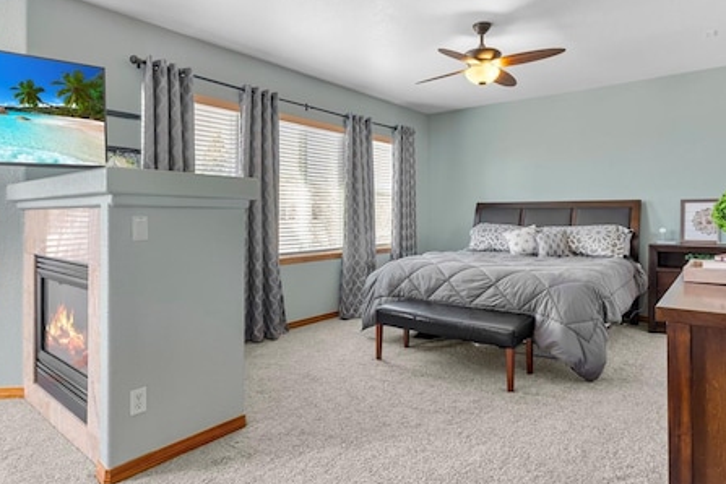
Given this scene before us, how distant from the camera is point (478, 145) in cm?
615

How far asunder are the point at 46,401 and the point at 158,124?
6.40 ft

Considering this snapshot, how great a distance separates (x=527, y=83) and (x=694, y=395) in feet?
15.1

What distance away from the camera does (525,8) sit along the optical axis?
3179mm

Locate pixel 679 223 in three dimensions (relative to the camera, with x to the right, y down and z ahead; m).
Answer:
(3.32, -0.20, 4.77)

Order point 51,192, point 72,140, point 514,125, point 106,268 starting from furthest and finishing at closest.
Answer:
point 514,125 > point 72,140 > point 51,192 > point 106,268

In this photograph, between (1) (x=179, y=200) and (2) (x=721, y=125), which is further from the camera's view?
(2) (x=721, y=125)

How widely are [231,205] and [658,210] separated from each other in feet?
14.8

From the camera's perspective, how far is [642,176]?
496 cm

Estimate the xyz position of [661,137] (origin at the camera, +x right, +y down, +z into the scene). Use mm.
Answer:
(3187, -1117, 4809)

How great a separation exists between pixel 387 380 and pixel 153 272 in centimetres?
172

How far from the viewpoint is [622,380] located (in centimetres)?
313

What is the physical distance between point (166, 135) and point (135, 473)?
7.80ft

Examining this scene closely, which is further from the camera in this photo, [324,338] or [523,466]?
[324,338]

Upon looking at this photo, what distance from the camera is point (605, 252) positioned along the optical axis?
4.67m

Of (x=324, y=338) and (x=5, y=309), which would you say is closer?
(x=5, y=309)

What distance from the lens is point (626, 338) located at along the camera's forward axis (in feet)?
13.8

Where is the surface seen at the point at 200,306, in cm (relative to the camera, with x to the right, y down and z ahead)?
(-80, 31, 245)

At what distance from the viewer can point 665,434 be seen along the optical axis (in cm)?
235

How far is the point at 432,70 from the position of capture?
464 cm

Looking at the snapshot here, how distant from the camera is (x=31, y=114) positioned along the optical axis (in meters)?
2.93

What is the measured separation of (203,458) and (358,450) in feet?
2.34

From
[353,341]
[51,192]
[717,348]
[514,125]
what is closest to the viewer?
[717,348]
